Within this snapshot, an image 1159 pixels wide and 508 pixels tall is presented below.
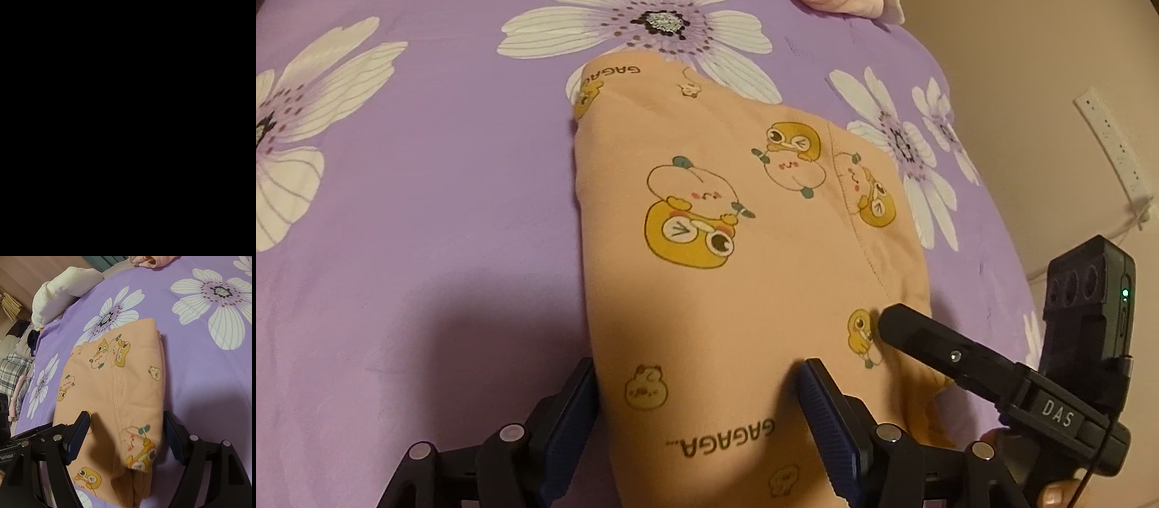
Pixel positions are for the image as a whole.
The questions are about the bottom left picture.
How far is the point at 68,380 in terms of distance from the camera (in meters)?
0.189

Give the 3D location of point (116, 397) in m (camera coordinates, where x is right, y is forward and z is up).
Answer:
(-0.009, 0.122, -0.016)

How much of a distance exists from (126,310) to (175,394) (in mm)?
245

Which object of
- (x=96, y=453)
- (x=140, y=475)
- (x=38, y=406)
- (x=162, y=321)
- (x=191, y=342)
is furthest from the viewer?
(x=38, y=406)

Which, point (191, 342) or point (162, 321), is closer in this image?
point (191, 342)

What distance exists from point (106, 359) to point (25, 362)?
105.8 cm

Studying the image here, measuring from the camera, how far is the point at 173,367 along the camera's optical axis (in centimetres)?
12.9

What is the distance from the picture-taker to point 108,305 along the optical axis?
332 millimetres

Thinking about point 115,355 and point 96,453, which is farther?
point 115,355

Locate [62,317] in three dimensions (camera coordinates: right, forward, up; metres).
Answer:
(-0.317, 0.487, 0.320)

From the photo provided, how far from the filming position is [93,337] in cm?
28.9

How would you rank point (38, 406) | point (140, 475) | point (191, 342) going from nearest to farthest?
point (140, 475)
point (191, 342)
point (38, 406)

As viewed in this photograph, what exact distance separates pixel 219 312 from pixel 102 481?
0.257 m

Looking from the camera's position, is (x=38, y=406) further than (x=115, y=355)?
Yes

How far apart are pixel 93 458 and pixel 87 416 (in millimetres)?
46

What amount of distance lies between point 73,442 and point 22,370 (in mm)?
1050

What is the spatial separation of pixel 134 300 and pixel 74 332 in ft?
0.837

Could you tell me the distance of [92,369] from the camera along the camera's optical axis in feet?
0.575

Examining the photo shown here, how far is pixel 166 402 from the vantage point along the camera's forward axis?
117mm

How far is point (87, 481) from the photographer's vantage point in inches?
3.71

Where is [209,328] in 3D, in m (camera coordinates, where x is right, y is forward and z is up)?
(0.107, 0.119, 0.069)

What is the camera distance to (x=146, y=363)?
0.354ft

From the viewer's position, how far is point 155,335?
0.119m
